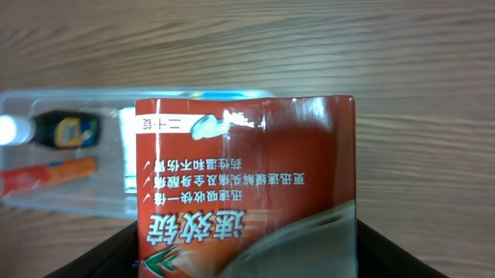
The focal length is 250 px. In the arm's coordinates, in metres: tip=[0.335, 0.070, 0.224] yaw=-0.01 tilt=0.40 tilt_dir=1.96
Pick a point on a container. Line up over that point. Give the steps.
Container: at (100, 194)
Where the gripper would land: (244, 229)
Gap right in the picture ≈ -0.263 m
Gap up in the picture ≈ -0.070 m, ignoring height (the point only appears above the landing spot because of the viewpoint)
Picture right, in the arm's axes = (cos(yaw), sin(yaw)) = (cos(-0.01), sin(-0.01)) = (1.000, -0.010)
Picture up, in the arm's axes = (-sin(yaw), cos(yaw)) = (0.010, 1.000)
Move = gap right × picture right + gap up × picture up = -0.263 × (1.000, -0.010) + (-0.070) × (0.010, 1.000) = (-0.264, -0.067) m
Target = tip + move = (0.335, 0.070) + (-0.264, -0.067) = (0.071, 0.003) m
Length of the move = √((-0.264)² + (-0.067)²) = 0.272 m
Lined up before moving (within 0.02 m)? 0.272 ≥ 0.02, so no
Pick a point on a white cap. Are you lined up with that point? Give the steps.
White cap: at (18, 127)
Where the gripper would land: (244, 229)
Gap right in the picture ≈ -0.265 m
Gap up in the picture ≈ 0.034 m
Picture right, in the arm's axes = (cos(yaw), sin(yaw)) = (cos(-0.01), sin(-0.01)) = (1.000, -0.010)
Picture up, in the arm's axes = (-sin(yaw), cos(yaw)) = (0.010, 1.000)
Move = gap right × picture right + gap up × picture up = -0.265 × (1.000, -0.010) + 0.034 × (0.010, 1.000) = (-0.265, 0.037) m
Target = tip + move = (0.335, 0.070) + (-0.265, 0.037) = (0.070, 0.107) m
Length of the move = √((-0.265)² + 0.037²) = 0.268 m
Lined up (within 0.02 m)? 0.268 ≥ 0.02, so no
